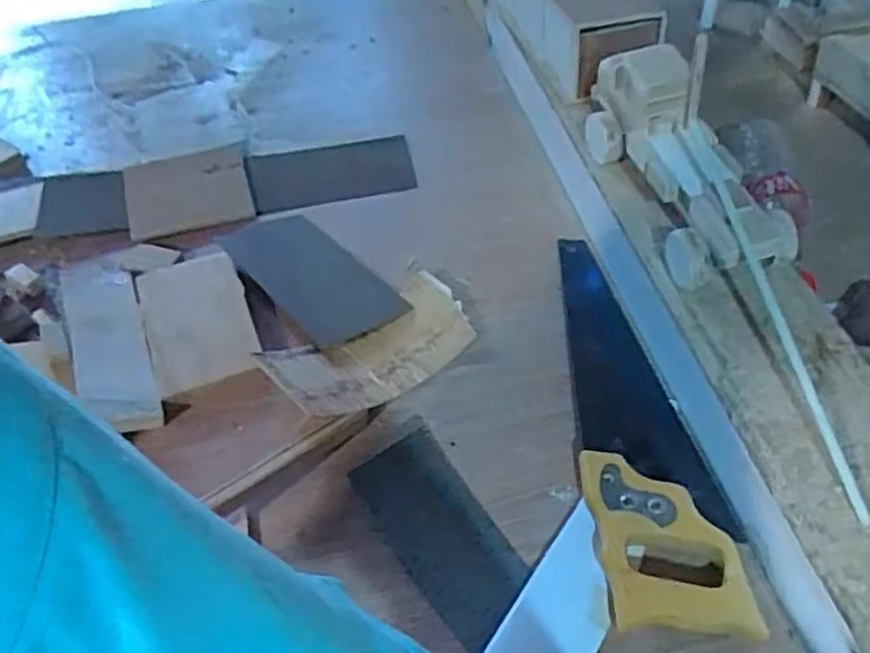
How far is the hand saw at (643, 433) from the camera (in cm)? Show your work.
Edge pixels: (575, 239), (691, 632)
Actual span ≈ 32.5 cm
Span in the image = sqrt((691 - 575)^2 + (632 - 239)^2) = 410 px
Focal length ≈ 730 px
Distance from the camera = focal length * actual span / span in the image = 730 * 32.5 / 410 = 57.9 cm
